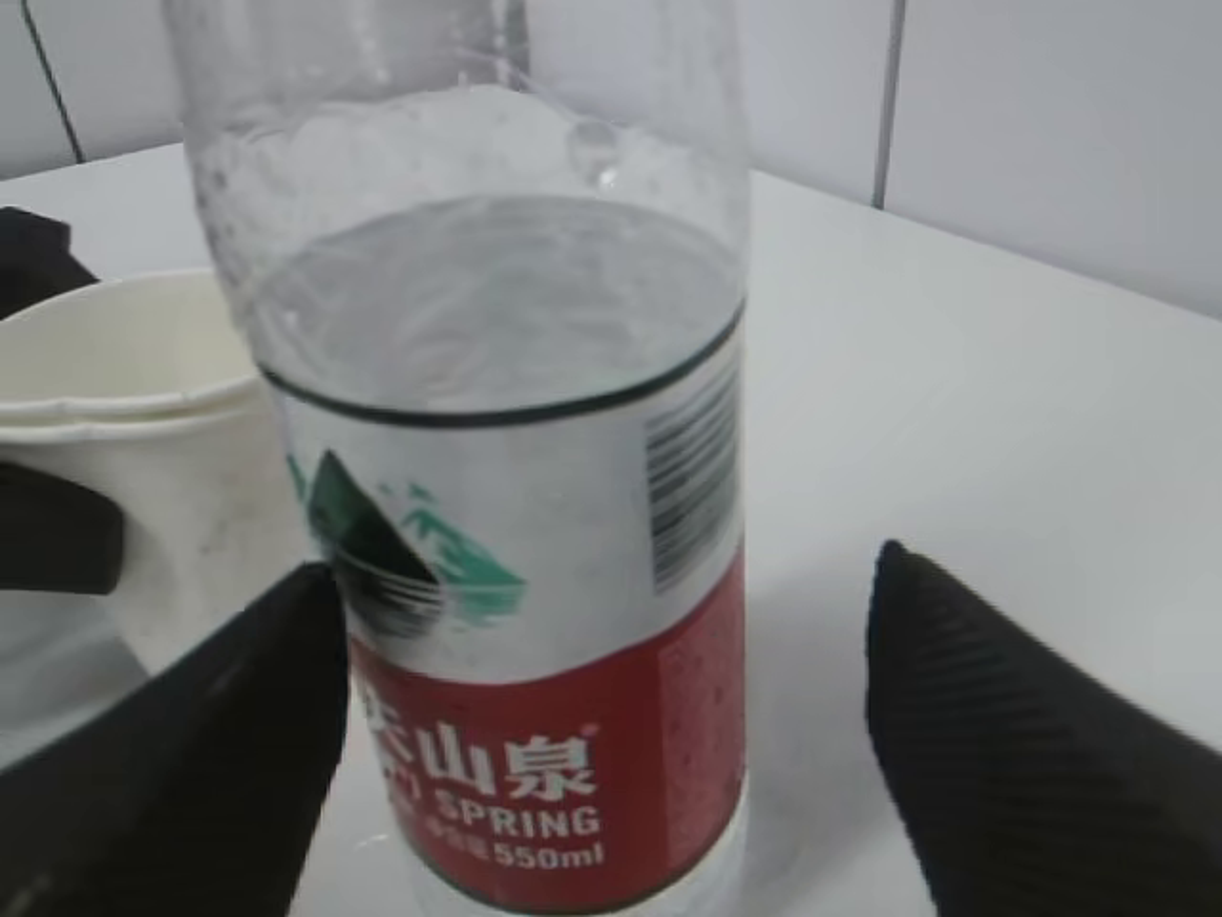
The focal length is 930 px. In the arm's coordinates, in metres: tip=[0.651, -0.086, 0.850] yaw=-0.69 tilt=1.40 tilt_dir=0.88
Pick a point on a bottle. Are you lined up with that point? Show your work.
Bottle: at (537, 633)
Where the gripper would land if lowered straight down: (606, 620)
Offset right in the image ≈ -0.008 m
Offset up in the image ≈ -0.009 m
Image right, in the arm's axes = (cos(yaw), sin(yaw)) = (cos(-0.69), sin(-0.69)) = (0.771, -0.637)
Image up, in the arm's axes = (-sin(yaw), cos(yaw)) = (0.637, 0.771)
Move = offset right × image right + offset up × image up = -0.008 × (0.771, -0.637) + (-0.009) × (0.637, 0.771) = (-0.012, -0.002) m
Goal = tip + move = (0.651, -0.086) + (-0.012, -0.002) = (0.639, -0.088) m
Length of the move = √((-0.012)² + (-0.002)²) = 0.012 m
Lined up (within 0.02 m)? 0.012 < 0.02, so yes
